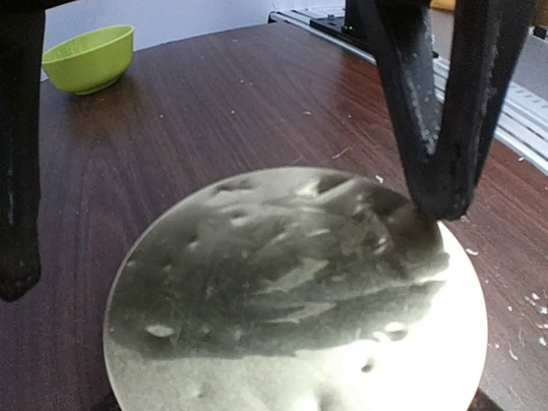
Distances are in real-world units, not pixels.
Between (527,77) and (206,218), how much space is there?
43.1 centimetres

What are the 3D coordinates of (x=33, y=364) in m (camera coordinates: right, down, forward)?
(-0.107, 0.070, 0.115)

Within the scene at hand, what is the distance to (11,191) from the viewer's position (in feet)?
0.20

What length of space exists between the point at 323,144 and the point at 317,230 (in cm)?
15.0

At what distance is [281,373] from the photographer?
57mm

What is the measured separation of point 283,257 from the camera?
0.245ft

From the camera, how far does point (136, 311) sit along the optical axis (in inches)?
2.63

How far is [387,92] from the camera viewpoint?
0.282 feet

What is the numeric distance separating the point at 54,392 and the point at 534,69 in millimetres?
563

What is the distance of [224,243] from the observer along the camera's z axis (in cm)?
7.8

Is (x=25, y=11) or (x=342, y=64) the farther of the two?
(x=342, y=64)

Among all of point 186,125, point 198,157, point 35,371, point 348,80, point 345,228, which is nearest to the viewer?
point 345,228

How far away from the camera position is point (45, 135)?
261 mm

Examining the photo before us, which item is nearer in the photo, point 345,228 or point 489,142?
point 489,142

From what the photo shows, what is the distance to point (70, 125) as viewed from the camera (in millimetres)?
270

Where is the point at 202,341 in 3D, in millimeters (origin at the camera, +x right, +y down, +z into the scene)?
(-14, 26, 62)

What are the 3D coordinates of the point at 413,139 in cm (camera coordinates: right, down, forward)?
(3.4, -1.6, 7.9)

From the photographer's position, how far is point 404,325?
0.200ft

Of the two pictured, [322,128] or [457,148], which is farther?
[322,128]

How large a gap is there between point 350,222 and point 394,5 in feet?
0.20

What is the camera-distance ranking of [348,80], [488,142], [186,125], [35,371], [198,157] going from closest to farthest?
[488,142], [35,371], [198,157], [186,125], [348,80]

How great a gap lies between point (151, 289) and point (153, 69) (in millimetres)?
348

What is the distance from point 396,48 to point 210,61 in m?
0.31
